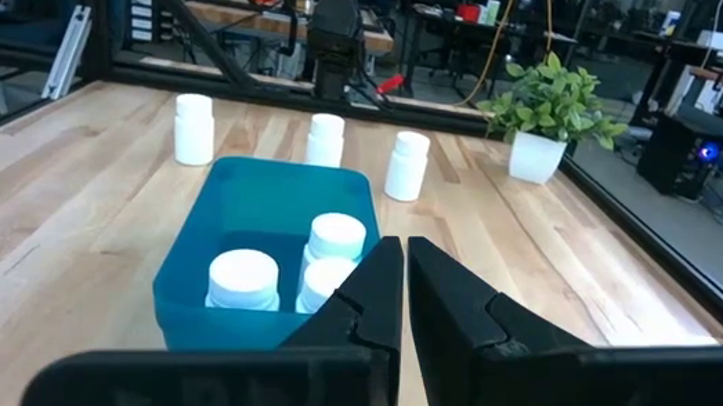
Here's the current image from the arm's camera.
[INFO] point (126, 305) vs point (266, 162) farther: point (266, 162)
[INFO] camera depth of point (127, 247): 13.8 in
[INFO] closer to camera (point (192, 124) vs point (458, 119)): point (192, 124)
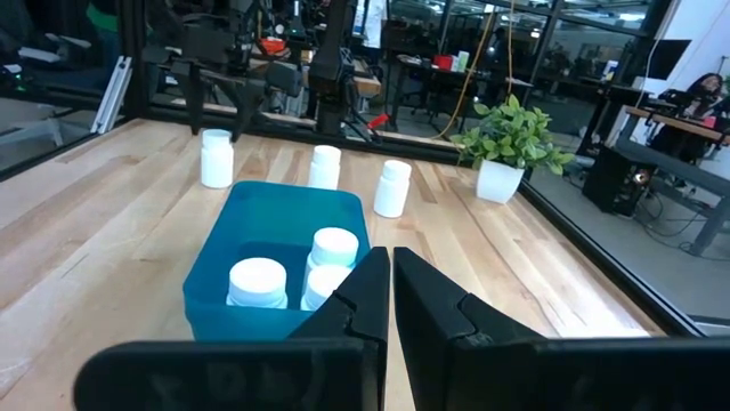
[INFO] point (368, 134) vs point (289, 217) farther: point (368, 134)
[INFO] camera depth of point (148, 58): 17.5 in
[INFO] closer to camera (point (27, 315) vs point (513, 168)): point (27, 315)
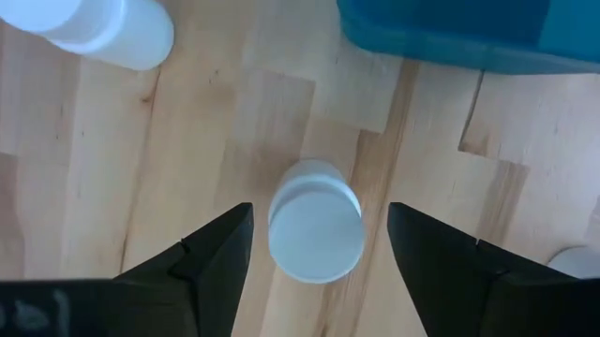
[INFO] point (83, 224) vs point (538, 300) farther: point (83, 224)
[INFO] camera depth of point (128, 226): 7.3 in
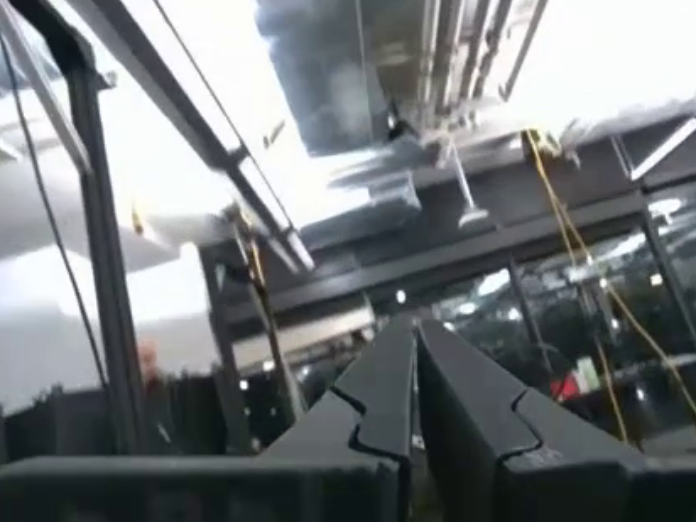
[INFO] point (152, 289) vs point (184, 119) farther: point (152, 289)
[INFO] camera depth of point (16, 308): 147.0 in
